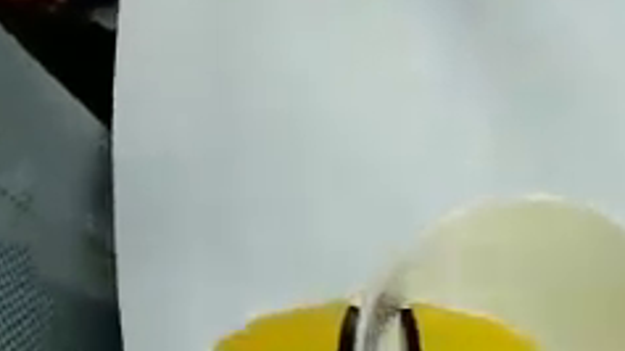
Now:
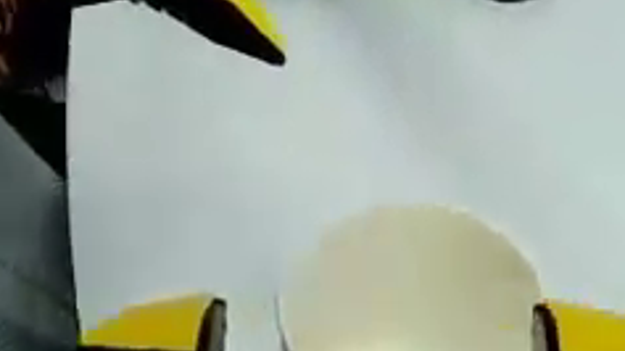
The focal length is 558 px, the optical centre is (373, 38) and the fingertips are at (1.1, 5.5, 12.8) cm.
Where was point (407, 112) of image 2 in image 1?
[486, 61]
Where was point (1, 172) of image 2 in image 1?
[37, 122]
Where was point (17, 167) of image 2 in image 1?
[50, 111]
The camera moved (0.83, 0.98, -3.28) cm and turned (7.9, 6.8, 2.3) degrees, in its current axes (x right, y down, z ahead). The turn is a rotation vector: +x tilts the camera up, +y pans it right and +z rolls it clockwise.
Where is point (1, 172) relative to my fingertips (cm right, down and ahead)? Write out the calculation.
Match in image 1: (37, 122)
Lens distortion: too large to triangulate
Depth ≈ 26.1 cm
Right of the camera ≈ -21.3 cm
Down from the camera ≈ 7.7 cm
From the fingertips = (right, down, depth) - fingertips = (-21.3, 7.7, 26.1) - (1.1, 5.5, 12.8) = (-22.4, 2.2, 13.3) cm
Between the fingers? no
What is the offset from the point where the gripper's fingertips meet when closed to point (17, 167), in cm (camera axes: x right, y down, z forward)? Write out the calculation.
Match in image 1: (50, 111)
Lens distortion: too large to triangulate
Depth ≈ 27.7 cm
Right of the camera ≈ -21.2 cm
Down from the camera ≈ 7.7 cm
From the fingertips = (right, down, depth) - fingertips = (-21.2, 7.7, 27.7) - (1.1, 5.5, 12.8) = (-22.3, 2.2, 14.9) cm
Between the fingers? no
